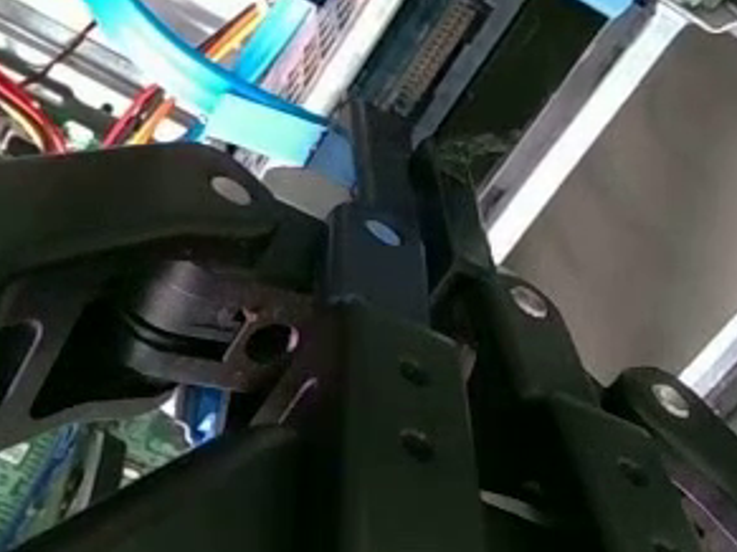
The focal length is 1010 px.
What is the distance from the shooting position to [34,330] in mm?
93

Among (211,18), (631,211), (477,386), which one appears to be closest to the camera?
(477,386)

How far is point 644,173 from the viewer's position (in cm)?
26.4

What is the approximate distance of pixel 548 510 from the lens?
0.309 ft

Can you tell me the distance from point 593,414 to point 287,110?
73 mm

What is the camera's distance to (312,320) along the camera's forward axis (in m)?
0.106

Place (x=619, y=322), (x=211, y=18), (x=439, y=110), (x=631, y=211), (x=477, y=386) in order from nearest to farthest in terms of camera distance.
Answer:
(x=477, y=386)
(x=439, y=110)
(x=619, y=322)
(x=631, y=211)
(x=211, y=18)

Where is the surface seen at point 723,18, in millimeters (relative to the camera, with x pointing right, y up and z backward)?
(54, 40, -155)

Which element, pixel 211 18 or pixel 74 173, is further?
pixel 211 18

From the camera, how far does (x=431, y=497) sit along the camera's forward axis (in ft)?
0.260

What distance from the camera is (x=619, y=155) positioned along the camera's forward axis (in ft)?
0.920

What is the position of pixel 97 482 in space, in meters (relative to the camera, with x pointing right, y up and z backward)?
(-0.087, -0.066, -0.321)

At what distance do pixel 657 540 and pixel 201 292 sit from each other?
5.2 centimetres

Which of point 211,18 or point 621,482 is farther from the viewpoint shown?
point 211,18

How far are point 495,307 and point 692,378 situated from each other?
0.076m

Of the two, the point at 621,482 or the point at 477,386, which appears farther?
the point at 477,386

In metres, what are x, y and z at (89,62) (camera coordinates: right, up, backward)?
(-0.089, 0.068, -0.313)

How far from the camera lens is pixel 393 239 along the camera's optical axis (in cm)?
12.3

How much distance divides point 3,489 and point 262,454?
33.0 cm

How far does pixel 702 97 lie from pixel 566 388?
16.4 centimetres

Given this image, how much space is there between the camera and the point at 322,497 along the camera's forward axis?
3.07 inches

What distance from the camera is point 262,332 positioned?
0.368ft

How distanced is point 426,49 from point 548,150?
2.7 cm
